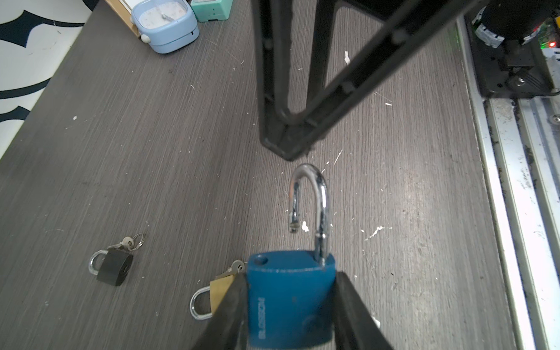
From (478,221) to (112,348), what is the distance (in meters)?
0.409

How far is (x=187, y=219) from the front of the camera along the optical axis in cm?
27.1

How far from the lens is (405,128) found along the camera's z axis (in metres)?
0.254

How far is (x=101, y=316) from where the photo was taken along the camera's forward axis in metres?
0.253

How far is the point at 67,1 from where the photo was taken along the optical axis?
46.8 cm

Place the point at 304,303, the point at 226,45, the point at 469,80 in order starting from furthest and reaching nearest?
the point at 226,45, the point at 469,80, the point at 304,303

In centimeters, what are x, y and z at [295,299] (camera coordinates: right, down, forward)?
(0.6, 4.6, 8.4)

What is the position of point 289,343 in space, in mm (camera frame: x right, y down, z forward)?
(4, 63, 86)

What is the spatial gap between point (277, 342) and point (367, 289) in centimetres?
16.0

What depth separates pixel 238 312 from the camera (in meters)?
0.077

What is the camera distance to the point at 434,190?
226mm

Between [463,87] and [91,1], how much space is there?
2.585ft

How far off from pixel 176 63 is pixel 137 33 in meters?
0.110

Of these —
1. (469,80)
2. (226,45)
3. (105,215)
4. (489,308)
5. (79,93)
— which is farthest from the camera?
(79,93)

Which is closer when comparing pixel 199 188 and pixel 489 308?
pixel 489 308

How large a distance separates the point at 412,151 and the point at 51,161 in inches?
20.87

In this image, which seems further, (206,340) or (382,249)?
(382,249)

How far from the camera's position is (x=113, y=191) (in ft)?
1.005

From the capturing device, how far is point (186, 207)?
277mm

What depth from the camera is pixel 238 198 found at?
26.7cm

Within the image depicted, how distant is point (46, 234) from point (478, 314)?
1.690ft

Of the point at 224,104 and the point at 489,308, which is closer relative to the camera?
the point at 489,308

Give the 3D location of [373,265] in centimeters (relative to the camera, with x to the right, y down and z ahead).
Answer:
(9.8, 8.8, 21.6)
